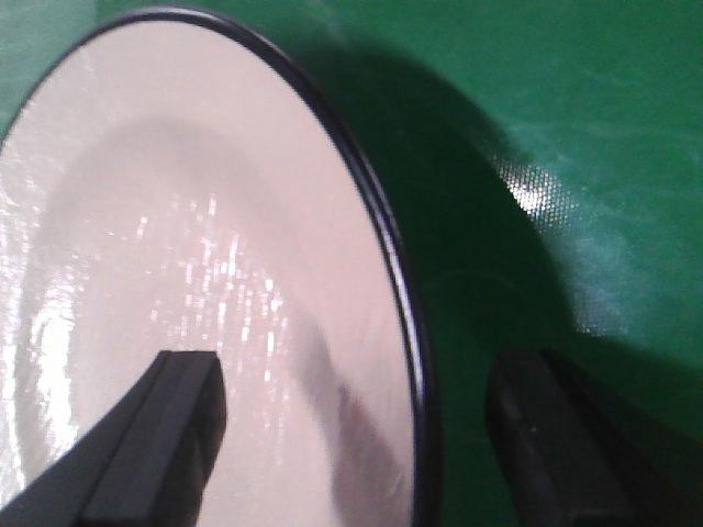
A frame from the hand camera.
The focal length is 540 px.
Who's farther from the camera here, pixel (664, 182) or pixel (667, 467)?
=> pixel (664, 182)
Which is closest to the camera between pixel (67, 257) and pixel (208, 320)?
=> pixel (208, 320)
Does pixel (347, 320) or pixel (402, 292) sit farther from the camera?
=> pixel (347, 320)
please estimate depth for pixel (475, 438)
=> roughly 5 inches
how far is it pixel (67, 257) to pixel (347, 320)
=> roughly 6 inches
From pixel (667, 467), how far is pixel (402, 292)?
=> roughly 2 inches
